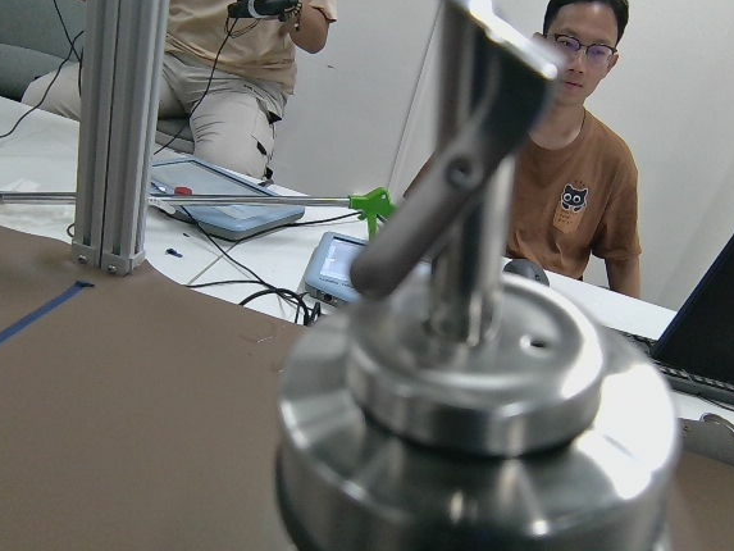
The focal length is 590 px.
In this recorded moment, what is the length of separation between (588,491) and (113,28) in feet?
1.77

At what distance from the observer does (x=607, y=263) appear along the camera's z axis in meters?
1.52

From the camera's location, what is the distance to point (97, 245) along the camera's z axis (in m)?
0.61

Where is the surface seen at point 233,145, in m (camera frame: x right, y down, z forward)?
(-0.307, -0.300, 1.380)

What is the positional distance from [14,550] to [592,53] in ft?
4.40

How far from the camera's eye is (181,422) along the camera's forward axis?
0.46 m

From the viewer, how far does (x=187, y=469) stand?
0.42m

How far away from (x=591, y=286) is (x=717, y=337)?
580 millimetres

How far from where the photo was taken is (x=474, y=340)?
0.15 metres

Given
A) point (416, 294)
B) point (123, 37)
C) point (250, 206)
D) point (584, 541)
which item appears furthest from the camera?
point (250, 206)

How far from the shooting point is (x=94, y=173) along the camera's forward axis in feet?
1.89

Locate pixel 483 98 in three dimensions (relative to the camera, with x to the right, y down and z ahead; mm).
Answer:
(25, -38, 126)

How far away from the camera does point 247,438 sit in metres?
0.47

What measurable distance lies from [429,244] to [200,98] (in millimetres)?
1548

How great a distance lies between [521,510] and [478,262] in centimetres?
5.7

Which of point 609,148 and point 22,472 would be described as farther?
point 609,148

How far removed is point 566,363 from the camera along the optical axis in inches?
5.71

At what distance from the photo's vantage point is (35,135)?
3.923 feet

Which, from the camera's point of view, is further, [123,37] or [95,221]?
[95,221]

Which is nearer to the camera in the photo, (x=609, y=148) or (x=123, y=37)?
(x=123, y=37)

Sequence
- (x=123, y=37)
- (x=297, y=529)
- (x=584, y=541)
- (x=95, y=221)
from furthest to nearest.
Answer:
(x=95, y=221) > (x=123, y=37) > (x=297, y=529) > (x=584, y=541)

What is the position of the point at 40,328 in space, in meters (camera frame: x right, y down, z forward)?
(-0.283, 0.046, 0.519)

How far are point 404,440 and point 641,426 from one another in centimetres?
6.1
